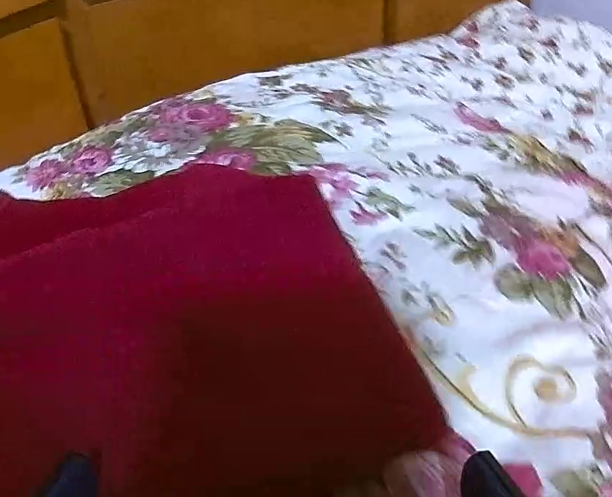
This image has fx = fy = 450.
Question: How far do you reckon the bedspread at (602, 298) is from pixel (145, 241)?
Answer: 20.7 centimeters

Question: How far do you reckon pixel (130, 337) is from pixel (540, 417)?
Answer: 14.1 centimeters

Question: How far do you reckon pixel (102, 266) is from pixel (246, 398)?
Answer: 8.1 centimeters

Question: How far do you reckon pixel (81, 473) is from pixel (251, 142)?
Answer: 26.8 centimeters

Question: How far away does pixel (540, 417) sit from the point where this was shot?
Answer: 13.2 centimeters

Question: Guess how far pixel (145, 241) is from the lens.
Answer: 16.9 centimeters

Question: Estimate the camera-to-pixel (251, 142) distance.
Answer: 31.7 centimeters

